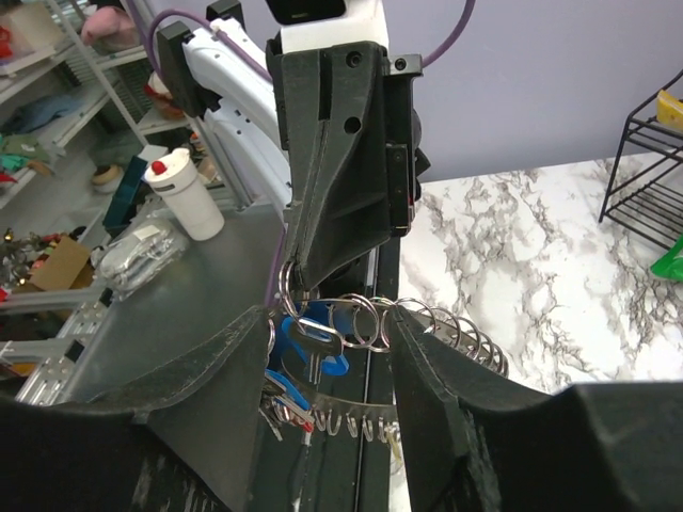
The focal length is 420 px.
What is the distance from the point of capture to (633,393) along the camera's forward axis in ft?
0.110

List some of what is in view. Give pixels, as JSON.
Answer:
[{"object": "keyring", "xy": [427, 320]}]

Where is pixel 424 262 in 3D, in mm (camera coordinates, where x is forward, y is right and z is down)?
(657, 125, 7)

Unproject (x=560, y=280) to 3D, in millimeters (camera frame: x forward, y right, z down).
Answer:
(571, 297, 30)

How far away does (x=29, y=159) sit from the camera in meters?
1.914

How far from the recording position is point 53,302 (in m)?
0.803

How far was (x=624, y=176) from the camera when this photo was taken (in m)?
0.669

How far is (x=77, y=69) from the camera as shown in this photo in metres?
2.518

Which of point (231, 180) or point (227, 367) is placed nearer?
point (227, 367)

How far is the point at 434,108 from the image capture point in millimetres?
713

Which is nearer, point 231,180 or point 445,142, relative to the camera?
point 445,142

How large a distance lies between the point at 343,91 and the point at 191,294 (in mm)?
626

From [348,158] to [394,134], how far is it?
4.8cm

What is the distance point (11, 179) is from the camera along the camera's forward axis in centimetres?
178.7

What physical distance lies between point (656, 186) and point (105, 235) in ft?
7.834

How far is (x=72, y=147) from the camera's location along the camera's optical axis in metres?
2.543

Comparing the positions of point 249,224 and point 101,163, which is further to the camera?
point 101,163

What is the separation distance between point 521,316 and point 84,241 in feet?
7.346
